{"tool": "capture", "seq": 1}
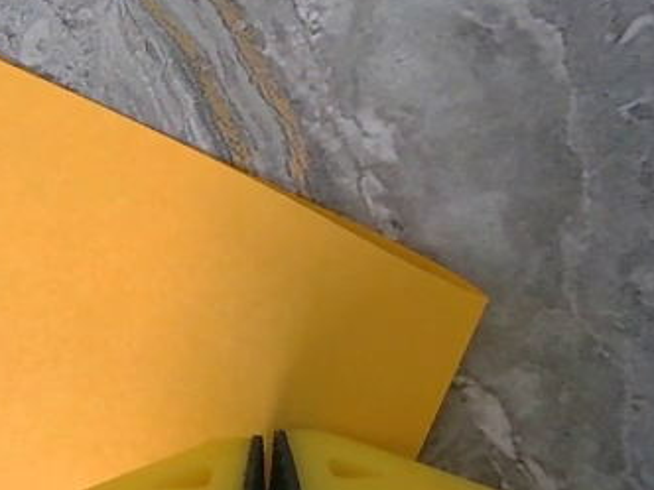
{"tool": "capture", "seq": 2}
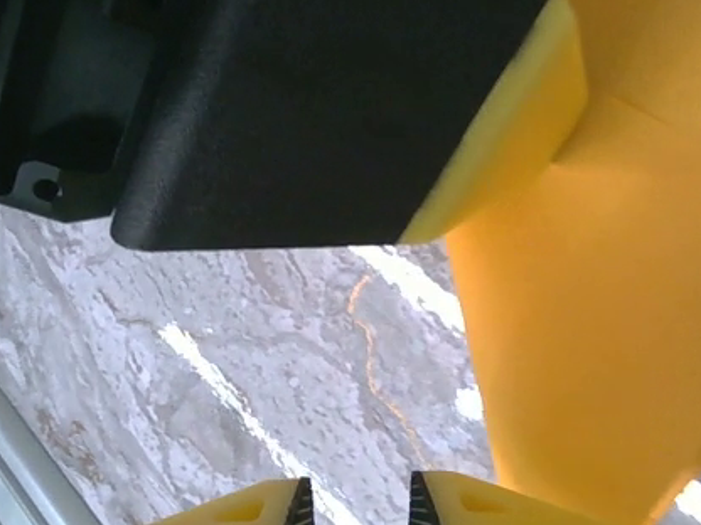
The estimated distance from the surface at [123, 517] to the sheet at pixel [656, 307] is 17.6 cm.
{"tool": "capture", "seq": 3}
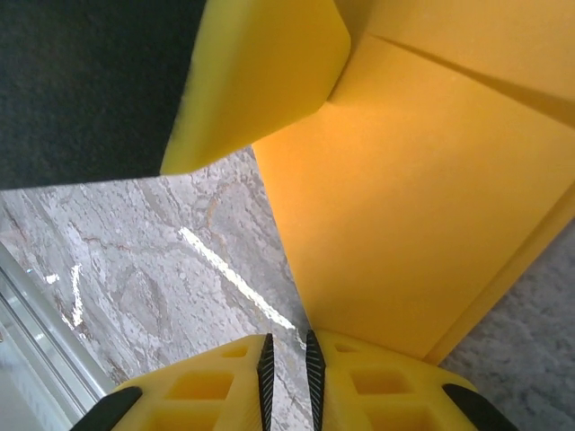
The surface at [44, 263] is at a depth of 19.4 cm.
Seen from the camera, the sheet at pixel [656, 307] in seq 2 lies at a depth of 10.6 cm.
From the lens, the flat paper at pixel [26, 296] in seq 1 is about 10.2 cm away.
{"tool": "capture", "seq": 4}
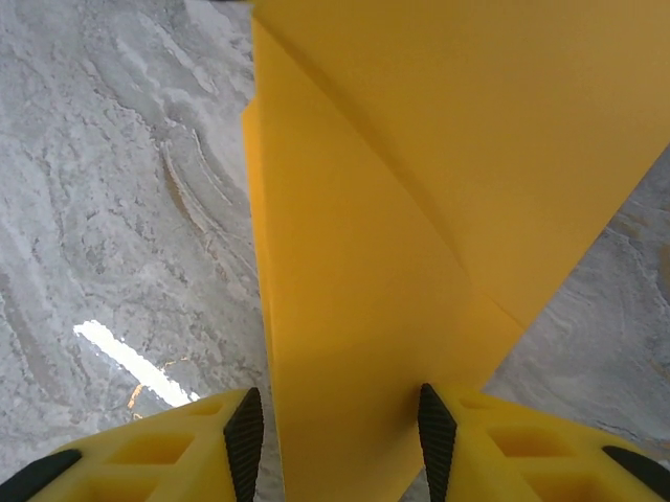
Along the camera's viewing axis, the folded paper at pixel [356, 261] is 10.4 cm out.
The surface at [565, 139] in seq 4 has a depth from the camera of 10.6 cm.
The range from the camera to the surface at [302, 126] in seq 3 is 7.8 cm.
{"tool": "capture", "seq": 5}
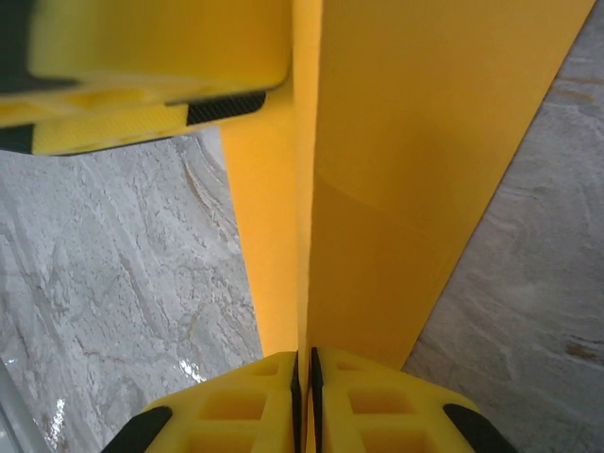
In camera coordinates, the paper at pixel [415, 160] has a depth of 9.0 cm.
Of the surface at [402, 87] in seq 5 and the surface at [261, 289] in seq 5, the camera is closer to the surface at [402, 87] in seq 5.
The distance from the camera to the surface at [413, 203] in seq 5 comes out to 9.1 cm.
